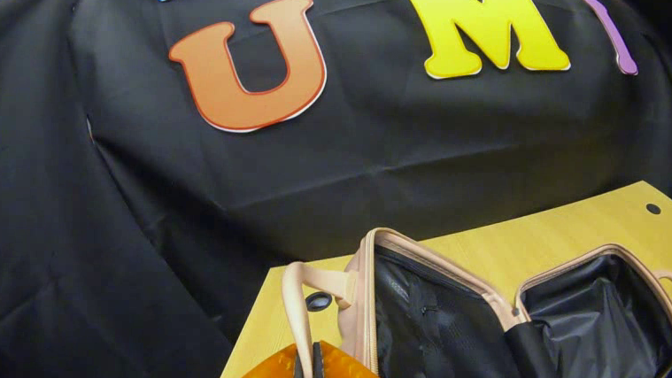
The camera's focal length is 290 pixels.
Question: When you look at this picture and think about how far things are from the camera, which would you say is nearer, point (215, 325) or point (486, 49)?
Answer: point (486, 49)

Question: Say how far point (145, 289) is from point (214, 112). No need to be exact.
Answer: 17 in

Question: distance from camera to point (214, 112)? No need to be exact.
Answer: 18 in

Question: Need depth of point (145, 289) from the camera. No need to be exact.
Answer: 17 in

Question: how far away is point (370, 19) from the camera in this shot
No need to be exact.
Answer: 16 in

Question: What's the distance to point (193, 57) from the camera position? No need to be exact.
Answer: 17 in

